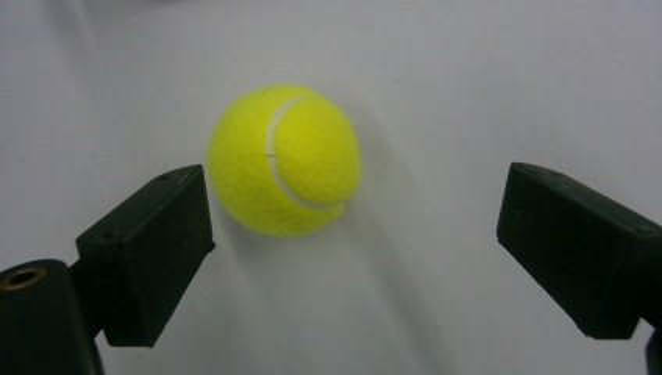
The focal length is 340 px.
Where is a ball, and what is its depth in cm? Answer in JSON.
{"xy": [283, 163], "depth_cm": 12.5}
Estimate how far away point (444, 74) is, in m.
0.205
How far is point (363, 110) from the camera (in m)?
0.200
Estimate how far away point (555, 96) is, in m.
0.198
